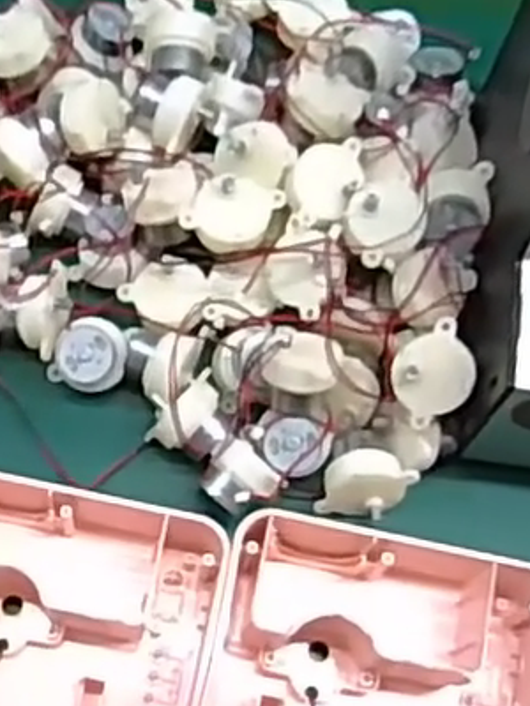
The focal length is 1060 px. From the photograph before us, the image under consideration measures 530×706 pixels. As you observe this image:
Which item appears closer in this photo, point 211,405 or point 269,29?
point 211,405

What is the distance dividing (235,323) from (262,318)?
12mm

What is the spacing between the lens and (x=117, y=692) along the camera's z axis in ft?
1.35

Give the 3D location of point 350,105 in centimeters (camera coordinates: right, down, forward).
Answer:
(3.5, -10.6, 49.6)

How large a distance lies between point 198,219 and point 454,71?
0.15m

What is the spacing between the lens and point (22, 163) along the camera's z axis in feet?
1.50

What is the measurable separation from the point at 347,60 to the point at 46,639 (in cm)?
29.0

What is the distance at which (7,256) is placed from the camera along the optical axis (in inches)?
18.38

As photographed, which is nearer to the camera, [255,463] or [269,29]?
[255,463]

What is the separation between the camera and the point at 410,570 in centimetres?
45.2

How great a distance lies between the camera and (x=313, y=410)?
44.7cm

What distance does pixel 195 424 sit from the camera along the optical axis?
0.44 metres

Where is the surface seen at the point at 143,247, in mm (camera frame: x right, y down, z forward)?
(-54, -45, 475)

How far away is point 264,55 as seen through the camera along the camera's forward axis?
1.802 feet

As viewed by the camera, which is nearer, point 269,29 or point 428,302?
point 428,302

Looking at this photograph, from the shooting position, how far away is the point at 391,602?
47.1cm

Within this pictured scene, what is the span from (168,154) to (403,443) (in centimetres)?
16.5

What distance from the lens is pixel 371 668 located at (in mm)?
418

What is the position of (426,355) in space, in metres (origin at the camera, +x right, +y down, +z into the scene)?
(0.063, 0.002, 0.438)

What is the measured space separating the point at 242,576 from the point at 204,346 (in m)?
0.11

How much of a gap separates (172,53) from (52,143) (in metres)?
0.07
